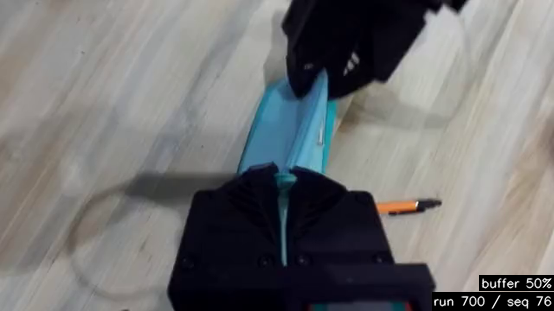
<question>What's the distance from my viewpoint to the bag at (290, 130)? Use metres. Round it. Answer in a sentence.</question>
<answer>It's roughly 0.26 metres from the lens.</answer>
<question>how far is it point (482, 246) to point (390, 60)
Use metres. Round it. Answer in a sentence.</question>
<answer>I get 0.29 metres.</answer>
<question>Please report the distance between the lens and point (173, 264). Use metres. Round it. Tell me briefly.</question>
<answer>Depth: 0.31 metres.</answer>
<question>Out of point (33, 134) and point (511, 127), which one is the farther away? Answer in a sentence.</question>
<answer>Point (511, 127), it's more distant.</answer>
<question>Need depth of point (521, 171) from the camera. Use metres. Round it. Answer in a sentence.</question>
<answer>It's 0.40 metres away.</answer>
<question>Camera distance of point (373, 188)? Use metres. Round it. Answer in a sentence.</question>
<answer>The depth is 0.36 metres.</answer>
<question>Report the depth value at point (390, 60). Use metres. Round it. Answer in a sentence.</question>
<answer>It's about 0.24 metres away.</answer>
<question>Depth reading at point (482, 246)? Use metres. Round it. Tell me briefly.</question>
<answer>Maybe 0.38 metres.</answer>
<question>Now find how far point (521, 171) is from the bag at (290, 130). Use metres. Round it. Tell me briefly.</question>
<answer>Roughly 0.33 metres.</answer>
